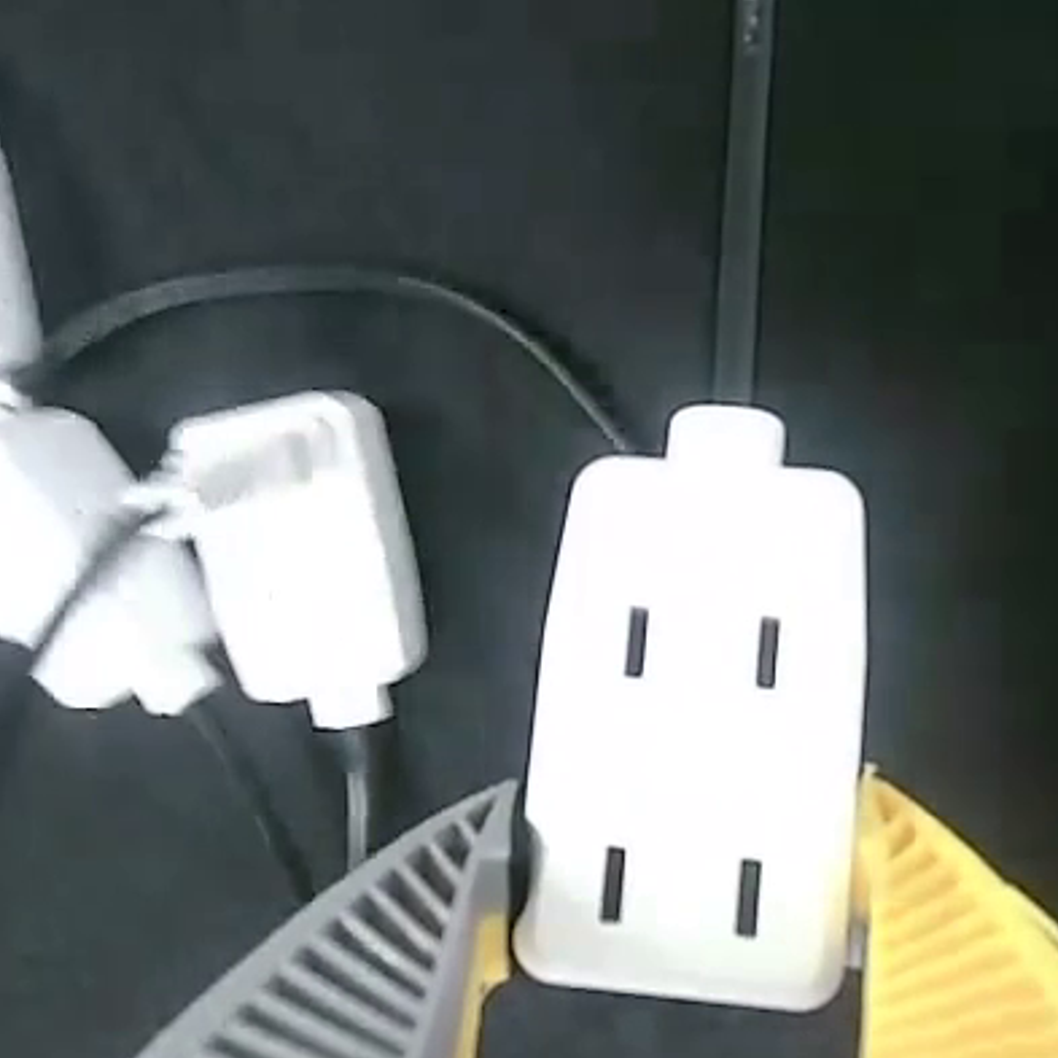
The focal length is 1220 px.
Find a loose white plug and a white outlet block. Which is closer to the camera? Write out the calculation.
Loose white plug: pixel (300, 550), depth ≈ 19.7 cm
White outlet block: pixel (698, 685), depth ≈ 12.7 cm
Compare the depths: 12.7 < 19.7
Answer: white outlet block
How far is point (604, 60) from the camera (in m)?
0.202
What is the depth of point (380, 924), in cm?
10.7
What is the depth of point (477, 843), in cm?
11.7
